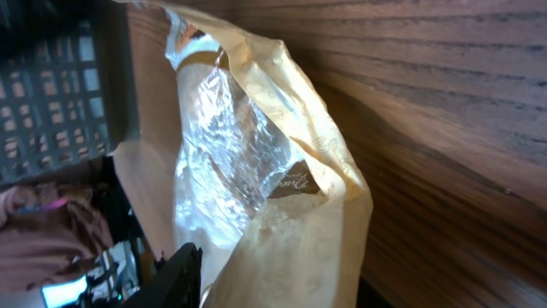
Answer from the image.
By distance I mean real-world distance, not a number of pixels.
* **straight-line distance the point at (338,173) to the point at (462,119):** 1.5 inches
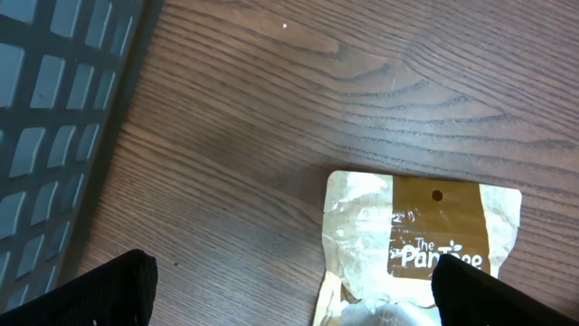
* **straight-line distance the point at (209,231) to the point at (519,198):** 9.7 inches
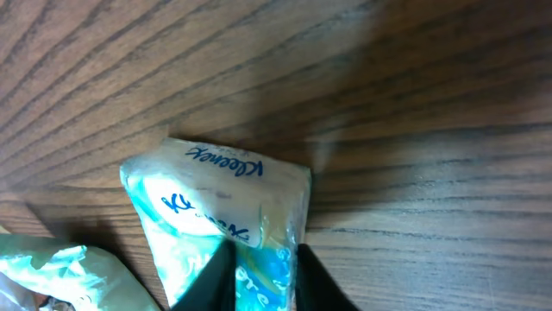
* **straight-line distance the point at (28,66) to the point at (120,162):** 1.9 inches
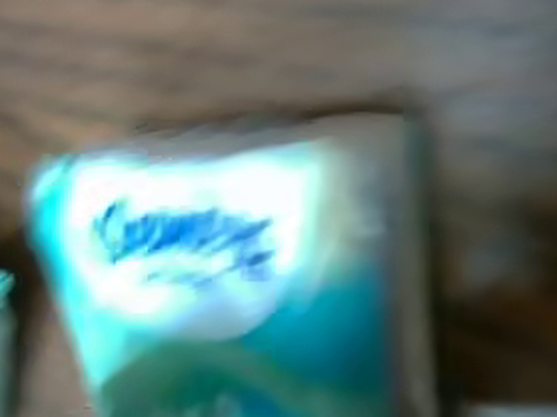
* **straight-line distance the point at (340,372) to the point at (402,20):** 1.9 inches
